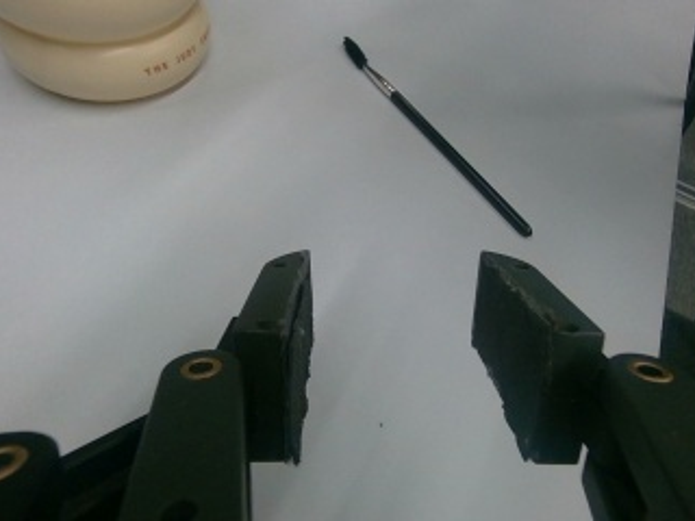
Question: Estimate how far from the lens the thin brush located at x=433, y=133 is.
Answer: 26.2 cm

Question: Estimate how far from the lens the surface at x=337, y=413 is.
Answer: 17.6 cm

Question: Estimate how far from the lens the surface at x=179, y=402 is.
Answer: 6.3 cm

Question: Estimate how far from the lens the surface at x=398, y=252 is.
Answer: 21.9 cm

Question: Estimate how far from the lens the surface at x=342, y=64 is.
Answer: 28.8 cm

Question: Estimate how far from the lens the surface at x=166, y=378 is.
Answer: 6.8 cm

